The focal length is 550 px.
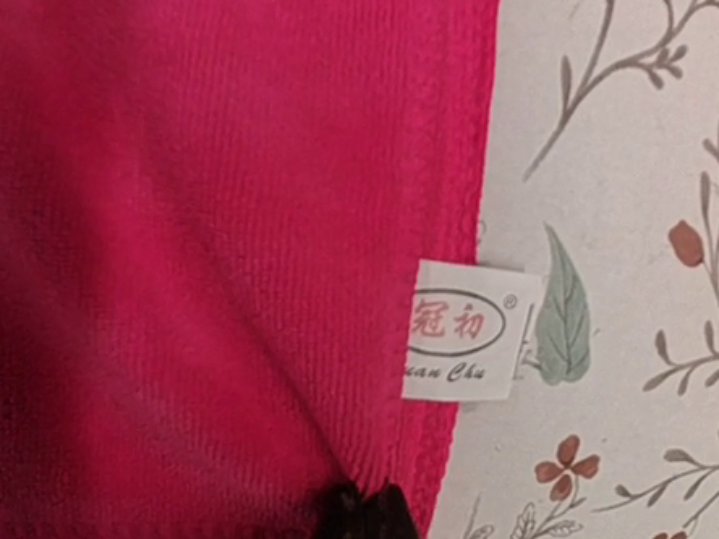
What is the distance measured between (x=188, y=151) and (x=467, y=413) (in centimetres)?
7.1

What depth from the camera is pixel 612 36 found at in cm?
9.6

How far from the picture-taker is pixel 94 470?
91 millimetres

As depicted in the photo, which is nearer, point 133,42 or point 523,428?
point 133,42

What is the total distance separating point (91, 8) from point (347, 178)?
0.05 meters

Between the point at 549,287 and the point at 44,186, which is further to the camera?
the point at 549,287

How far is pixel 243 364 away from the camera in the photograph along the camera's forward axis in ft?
0.29

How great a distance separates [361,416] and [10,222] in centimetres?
7.0

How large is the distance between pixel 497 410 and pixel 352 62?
71 millimetres

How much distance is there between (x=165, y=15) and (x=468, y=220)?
0.06m

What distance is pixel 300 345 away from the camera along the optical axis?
88 millimetres

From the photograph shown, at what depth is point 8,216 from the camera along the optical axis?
0.272 ft

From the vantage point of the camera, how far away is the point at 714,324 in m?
0.11

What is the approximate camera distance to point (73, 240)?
0.08 meters

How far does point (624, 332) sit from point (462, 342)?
0.122 ft

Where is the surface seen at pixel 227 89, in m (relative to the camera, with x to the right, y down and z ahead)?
(-0.021, -0.028, 0.082)

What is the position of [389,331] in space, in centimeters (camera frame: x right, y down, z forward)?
(0.5, 1.0, 9.1)

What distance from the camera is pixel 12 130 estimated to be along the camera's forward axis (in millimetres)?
81

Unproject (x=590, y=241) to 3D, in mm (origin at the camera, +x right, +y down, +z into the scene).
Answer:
(45, -5, 101)

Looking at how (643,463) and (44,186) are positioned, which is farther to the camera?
(643,463)

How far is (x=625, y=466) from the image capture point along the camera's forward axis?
0.361ft
